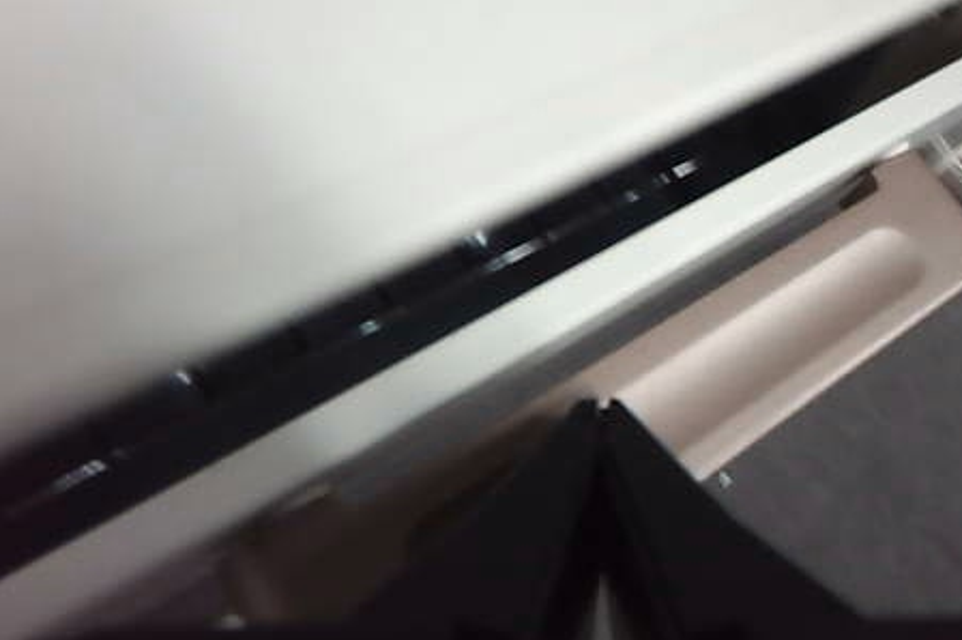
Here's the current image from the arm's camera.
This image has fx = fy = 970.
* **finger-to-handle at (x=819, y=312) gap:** 0.05 m
